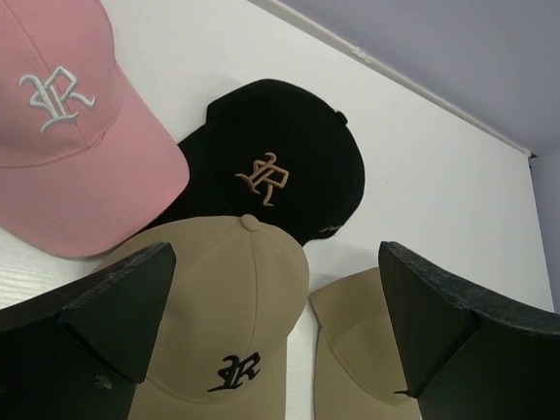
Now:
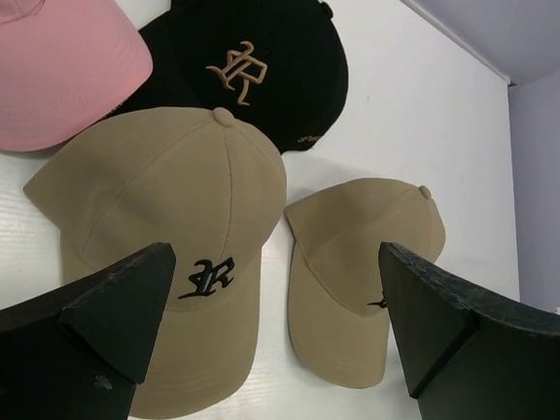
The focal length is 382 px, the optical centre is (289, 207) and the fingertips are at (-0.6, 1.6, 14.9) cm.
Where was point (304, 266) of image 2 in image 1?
[329, 352]
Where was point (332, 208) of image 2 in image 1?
[353, 296]
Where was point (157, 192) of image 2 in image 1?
[191, 294]
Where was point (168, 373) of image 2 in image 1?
out of view
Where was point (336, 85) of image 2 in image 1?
[353, 182]
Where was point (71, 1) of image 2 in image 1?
[125, 131]
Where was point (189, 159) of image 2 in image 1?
[219, 265]
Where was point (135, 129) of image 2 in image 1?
[172, 239]
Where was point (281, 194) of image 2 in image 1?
[303, 288]
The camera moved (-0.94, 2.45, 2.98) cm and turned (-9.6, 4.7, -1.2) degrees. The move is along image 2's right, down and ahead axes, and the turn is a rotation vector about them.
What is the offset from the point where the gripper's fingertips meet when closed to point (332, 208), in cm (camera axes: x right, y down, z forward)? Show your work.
Match in image 1: (353, 296)
Lens distortion: small
Corrected for the turn = (353, 296) rotated by (9.6, -4.7, 1.2) degrees = (319, 231)
Parallax in y = 231 − 208 = 23 px
Pixels from centre = 231 − 207 = 24 px
Depth = (focal length × move down − pixels from centre × move ahead) / parallax = (382 × 2.45 − 24 × 2.98) / 23 = (935.9 − 71.52) / 23 = 864.38 / 23 = 37.6 cm
Right of the camera = (x − centre x) × depth / focal length = (332 − 289) × 37.6 / 382 = 4.2 cm
Down from the camera = (y − centre y) × depth / focal length = (208 − 207) × 37.6 / 382 = 0.1 cm
Offset = (right, down, depth) − fingertips = (4.2, 0.1, 37.6) − (-0.6, 1.6, 14.9) = (4.8, -1.5, 22.7) cm
Is that point where the fingertips would close? no
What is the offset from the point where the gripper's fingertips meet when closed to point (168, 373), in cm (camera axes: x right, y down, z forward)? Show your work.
Match in image 1: out of view, so can't triangulate
Depth ≈ 28.1 cm
Right of the camera ≈ -9.0 cm
Down from the camera ≈ 12.4 cm
Offset = (right, down, depth) − fingertips = (-9.0, 12.4, 28.1) − (-0.6, 1.6, 14.9) = (-8.4, 10.8, 13.2) cm
Is that point where the fingertips would close? no
